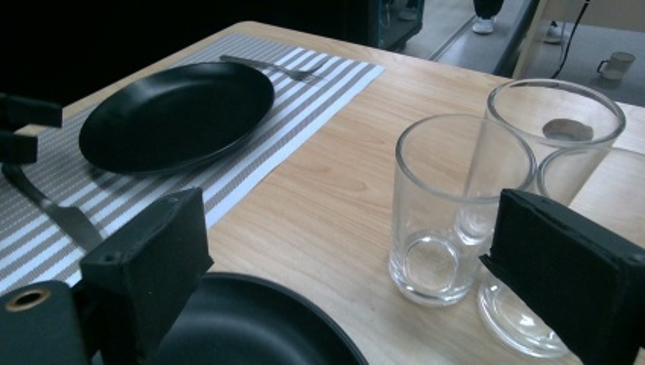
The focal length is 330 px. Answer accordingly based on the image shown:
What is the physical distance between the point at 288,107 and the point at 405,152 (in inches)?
9.89

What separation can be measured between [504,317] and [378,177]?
149 mm

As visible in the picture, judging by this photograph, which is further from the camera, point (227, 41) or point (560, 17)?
point (560, 17)

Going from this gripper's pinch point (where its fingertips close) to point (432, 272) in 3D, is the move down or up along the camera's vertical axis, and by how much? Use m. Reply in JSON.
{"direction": "down", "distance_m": 0.044}

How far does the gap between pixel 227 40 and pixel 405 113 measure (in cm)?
35.5

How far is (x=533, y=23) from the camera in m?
1.30

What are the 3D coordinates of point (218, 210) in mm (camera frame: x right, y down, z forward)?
(-90, 25, 289)

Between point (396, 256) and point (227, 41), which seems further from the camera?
point (227, 41)

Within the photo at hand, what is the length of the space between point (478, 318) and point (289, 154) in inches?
8.47

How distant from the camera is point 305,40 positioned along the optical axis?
0.53 metres

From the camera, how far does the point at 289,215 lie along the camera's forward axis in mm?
279

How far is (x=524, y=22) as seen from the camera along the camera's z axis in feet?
4.40

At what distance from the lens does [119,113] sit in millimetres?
389

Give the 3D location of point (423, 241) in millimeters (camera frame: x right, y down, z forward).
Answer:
(52, 30, 167)

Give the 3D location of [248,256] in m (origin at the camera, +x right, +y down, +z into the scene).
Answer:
(-0.056, 0.057, 0.254)

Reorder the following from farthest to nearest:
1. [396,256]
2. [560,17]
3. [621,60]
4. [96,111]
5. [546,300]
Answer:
[621,60], [560,17], [96,111], [396,256], [546,300]

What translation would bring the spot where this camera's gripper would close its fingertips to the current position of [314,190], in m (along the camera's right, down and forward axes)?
(-0.015, 0.001, 0.184)

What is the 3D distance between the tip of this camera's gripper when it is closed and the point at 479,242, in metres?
0.08

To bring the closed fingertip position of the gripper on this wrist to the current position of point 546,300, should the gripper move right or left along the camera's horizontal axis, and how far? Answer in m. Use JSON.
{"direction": "right", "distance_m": 0.044}

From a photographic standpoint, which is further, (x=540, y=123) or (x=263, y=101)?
(x=263, y=101)

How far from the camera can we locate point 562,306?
73 mm

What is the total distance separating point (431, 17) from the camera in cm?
220.5

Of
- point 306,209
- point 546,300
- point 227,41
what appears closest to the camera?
point 546,300

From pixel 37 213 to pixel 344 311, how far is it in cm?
29.9

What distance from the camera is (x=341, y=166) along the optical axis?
0.32 m

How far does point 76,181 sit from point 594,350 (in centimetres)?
40.5

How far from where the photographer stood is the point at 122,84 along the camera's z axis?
480mm
